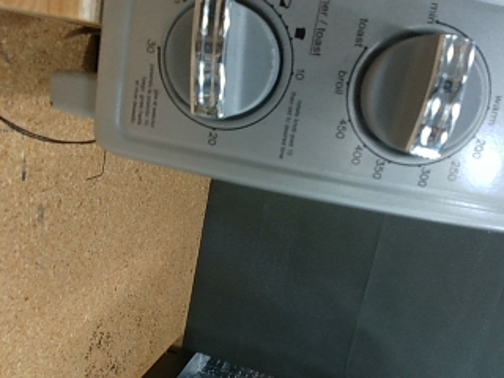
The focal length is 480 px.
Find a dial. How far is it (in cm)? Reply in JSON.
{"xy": [424, 93], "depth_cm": 12.8}
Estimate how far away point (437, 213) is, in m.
0.157
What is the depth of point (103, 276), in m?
0.353
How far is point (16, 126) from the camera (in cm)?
23.4
